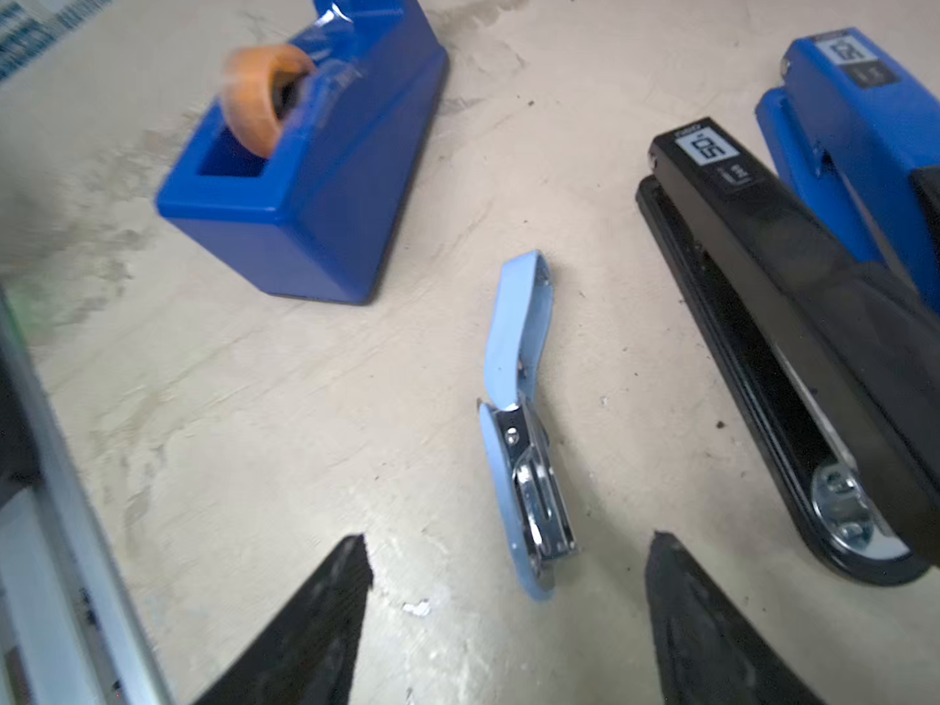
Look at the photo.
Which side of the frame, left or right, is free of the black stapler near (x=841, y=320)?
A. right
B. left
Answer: B. left
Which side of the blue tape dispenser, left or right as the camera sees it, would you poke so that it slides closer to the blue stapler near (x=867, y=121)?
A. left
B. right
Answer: A. left
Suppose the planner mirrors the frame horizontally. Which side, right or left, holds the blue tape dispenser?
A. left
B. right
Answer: B. right
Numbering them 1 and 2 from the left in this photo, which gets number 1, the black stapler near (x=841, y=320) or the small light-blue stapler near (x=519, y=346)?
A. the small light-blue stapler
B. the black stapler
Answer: A. the small light-blue stapler
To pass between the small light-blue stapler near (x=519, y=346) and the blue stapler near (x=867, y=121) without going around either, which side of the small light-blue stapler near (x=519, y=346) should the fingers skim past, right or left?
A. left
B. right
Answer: B. right
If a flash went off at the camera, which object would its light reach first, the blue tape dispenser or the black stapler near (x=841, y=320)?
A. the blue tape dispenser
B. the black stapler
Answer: B. the black stapler
